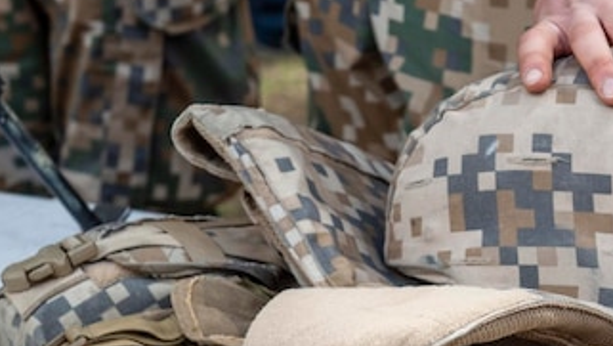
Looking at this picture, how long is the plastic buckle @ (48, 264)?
It measures roughly 0.07 m.
